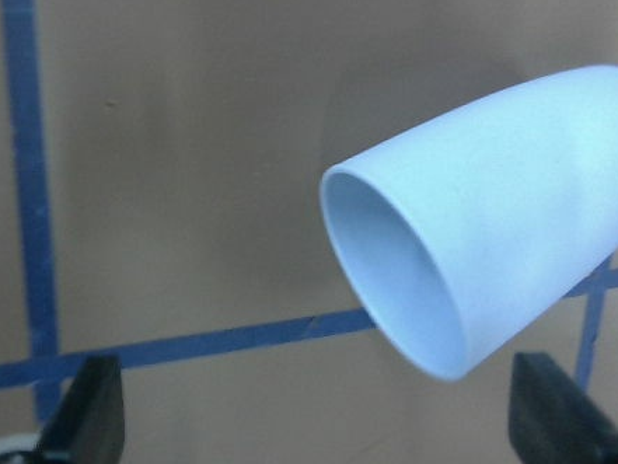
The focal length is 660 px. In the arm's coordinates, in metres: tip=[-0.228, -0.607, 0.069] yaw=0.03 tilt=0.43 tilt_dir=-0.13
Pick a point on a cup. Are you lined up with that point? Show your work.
Cup: pixel (467, 223)
Where the gripper would land: (209, 268)
Offset right in the image ≈ 0.051 m
Offset up in the image ≈ 0.028 m
Image right, in the arm's axes = (cos(yaw), sin(yaw)) = (cos(0.03), sin(0.03)) = (1.000, 0.030)
Image up, in the arm's axes = (-sin(yaw), cos(yaw)) = (-0.030, 1.000)
Move = offset right × image right + offset up × image up = 0.051 × (1.000, 0.030) + 0.028 × (-0.030, 1.000) = (0.050, 0.030) m
New position = tip + move = (-0.228, -0.607) + (0.050, 0.030) = (-0.178, -0.577) m
Distance to move = √(0.050² + 0.030²) = 0.058 m
Lined up (within 0.02 m)? 0.058 ≥ 0.02, so no
